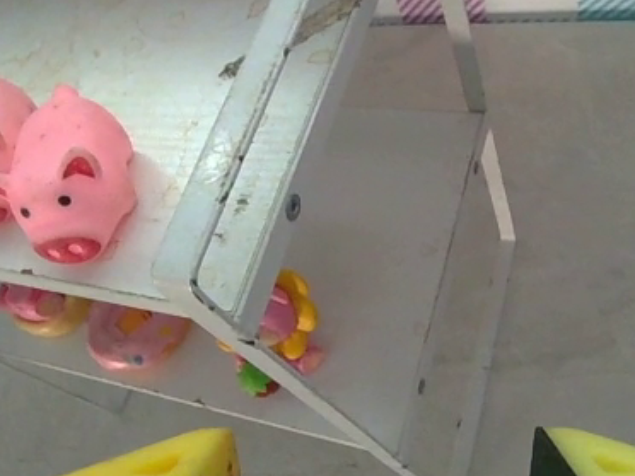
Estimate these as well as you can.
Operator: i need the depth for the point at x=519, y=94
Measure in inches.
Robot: Around 22.8 in
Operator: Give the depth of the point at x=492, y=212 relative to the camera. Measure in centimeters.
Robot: Around 53.5 cm
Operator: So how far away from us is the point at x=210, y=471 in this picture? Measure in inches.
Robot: Around 3.2 in
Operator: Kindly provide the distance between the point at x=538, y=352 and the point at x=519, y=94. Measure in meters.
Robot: Around 0.238 m
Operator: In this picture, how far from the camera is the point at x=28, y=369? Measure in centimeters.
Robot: Around 61.5 cm
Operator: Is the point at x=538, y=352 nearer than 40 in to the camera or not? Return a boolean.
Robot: True
